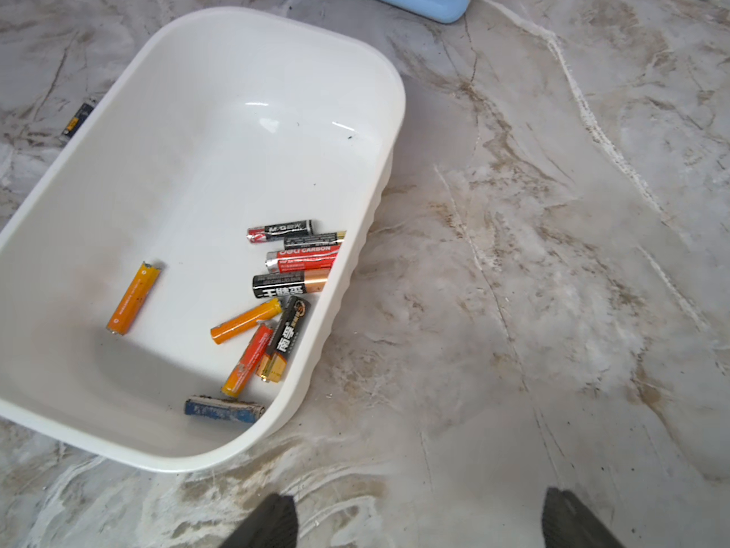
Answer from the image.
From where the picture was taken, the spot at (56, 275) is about 24.1 centimetres away.
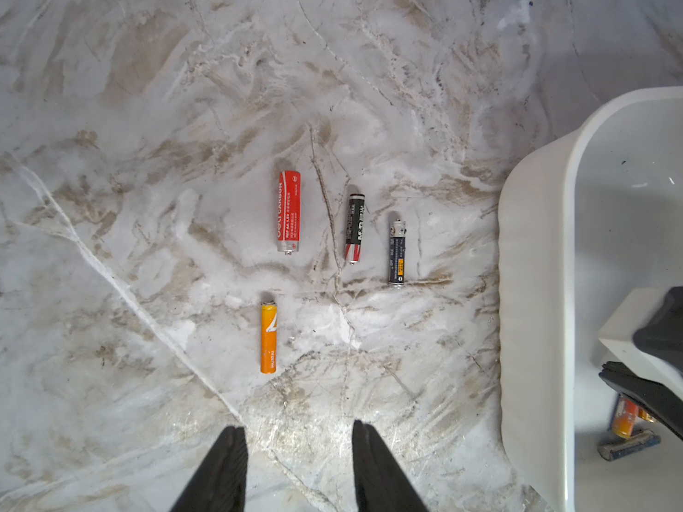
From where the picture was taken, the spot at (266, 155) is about 20.1 centimetres away.
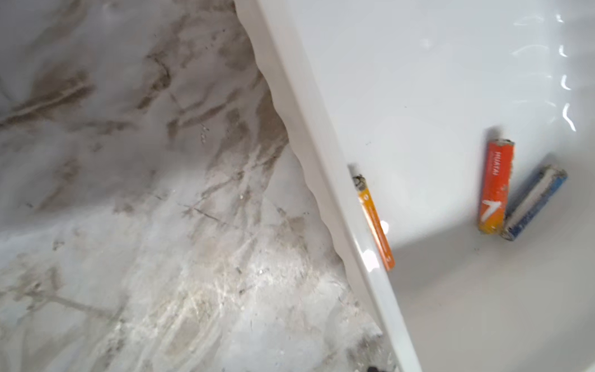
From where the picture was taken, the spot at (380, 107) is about 16.2 centimetres away.
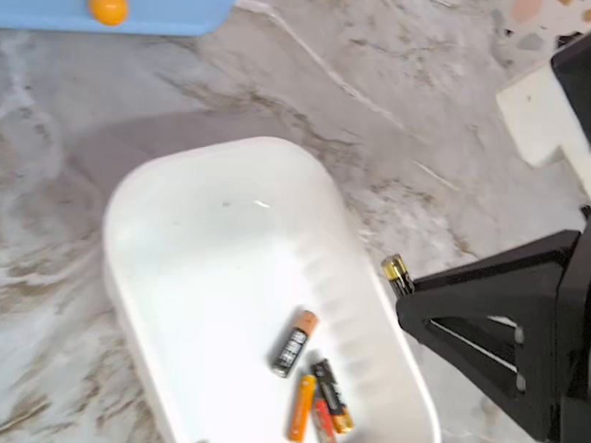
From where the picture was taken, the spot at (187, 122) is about 38.1 centimetres away.
